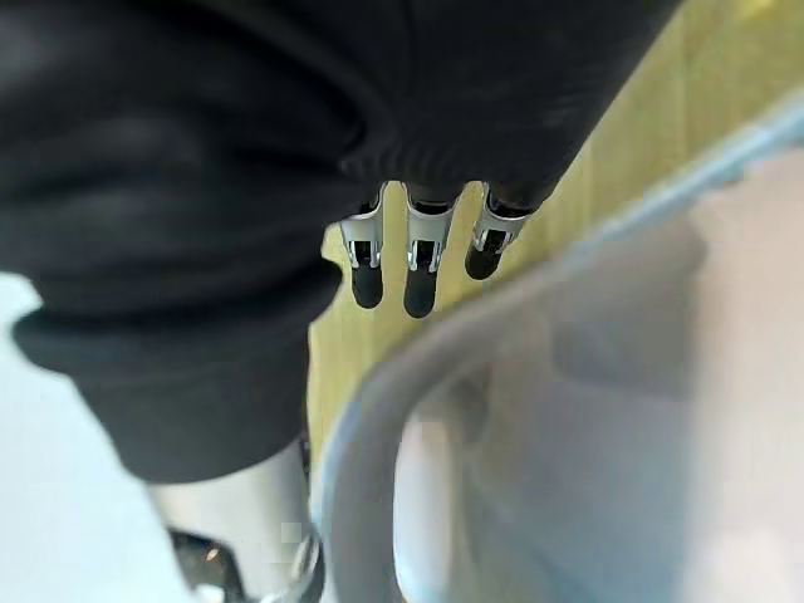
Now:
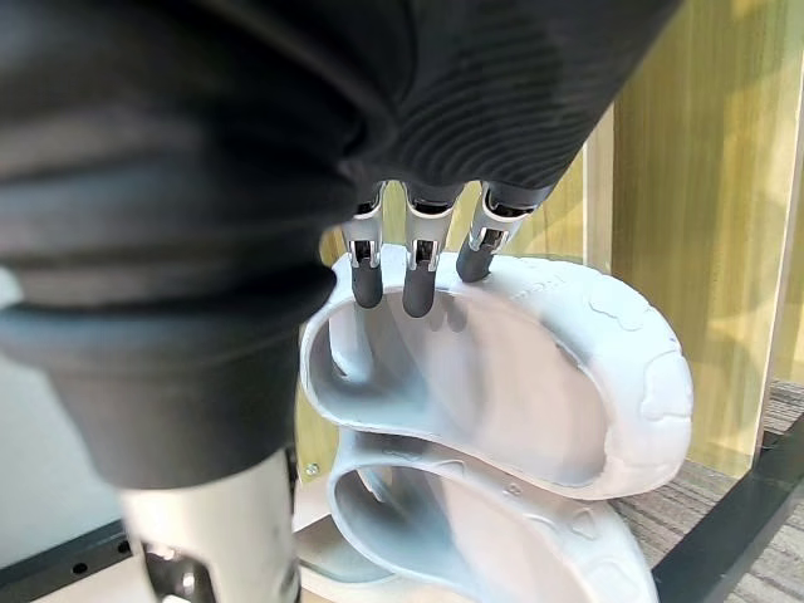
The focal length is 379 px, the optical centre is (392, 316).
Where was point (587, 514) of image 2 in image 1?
out of view
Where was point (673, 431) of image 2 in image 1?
out of view
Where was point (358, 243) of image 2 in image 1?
on the gripper
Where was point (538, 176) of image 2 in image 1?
on the gripper
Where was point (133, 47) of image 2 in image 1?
on the gripper
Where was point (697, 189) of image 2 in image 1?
out of view
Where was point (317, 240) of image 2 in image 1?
on the gripper
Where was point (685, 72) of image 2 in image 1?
out of view
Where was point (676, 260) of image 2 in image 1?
out of view
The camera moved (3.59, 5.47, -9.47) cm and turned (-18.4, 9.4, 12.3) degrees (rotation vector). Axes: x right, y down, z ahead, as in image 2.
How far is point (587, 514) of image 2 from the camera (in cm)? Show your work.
Same point in image 1: out of view, so can't triangulate
Estimated depth ≈ 17.1 cm
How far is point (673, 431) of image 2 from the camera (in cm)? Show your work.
Same point in image 1: out of view, so can't triangulate
Estimated depth ≈ 13.6 cm
